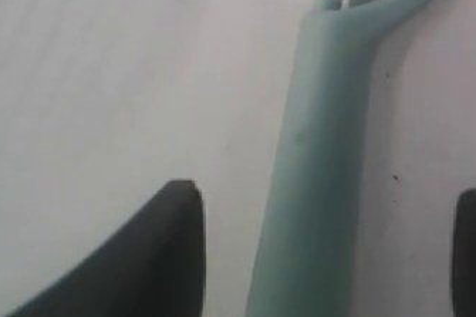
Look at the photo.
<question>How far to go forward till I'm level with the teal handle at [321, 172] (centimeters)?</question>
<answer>The teal handle at [321, 172]: 2.9cm.</answer>
